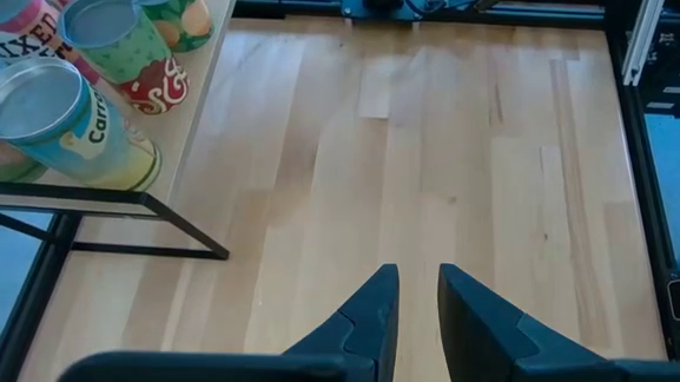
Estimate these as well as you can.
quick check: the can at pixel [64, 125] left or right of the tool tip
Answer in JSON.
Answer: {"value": "left"}
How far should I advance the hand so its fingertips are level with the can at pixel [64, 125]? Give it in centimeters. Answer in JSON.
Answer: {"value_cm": 16}
